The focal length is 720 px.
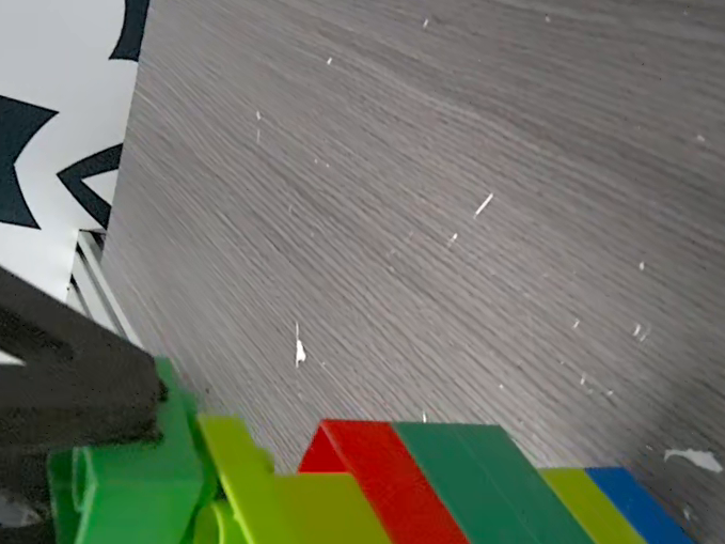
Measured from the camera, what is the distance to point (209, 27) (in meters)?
0.491

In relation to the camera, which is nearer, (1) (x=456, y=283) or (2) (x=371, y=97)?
(1) (x=456, y=283)

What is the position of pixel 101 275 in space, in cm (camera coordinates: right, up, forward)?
(-22.2, -0.8, 62.9)

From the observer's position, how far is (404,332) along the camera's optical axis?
0.291m

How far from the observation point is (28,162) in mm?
655

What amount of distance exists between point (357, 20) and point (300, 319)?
128 millimetres

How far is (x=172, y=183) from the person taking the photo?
1.699ft

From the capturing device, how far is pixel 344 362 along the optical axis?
0.323 m

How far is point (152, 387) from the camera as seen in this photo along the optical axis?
0.128m

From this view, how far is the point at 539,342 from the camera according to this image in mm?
234

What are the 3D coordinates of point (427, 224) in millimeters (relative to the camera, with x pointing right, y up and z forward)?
(25, 15, 289)

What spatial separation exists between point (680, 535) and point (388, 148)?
192 millimetres

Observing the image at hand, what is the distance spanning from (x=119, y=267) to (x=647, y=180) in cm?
47.4

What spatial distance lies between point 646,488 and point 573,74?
0.405 feet

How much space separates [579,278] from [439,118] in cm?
9.5

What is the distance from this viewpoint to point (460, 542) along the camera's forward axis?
0.441 feet

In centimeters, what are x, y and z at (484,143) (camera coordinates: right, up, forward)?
(4.4, 4.0, 27.0)

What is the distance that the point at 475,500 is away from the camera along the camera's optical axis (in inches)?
5.73

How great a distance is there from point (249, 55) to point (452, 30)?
177mm
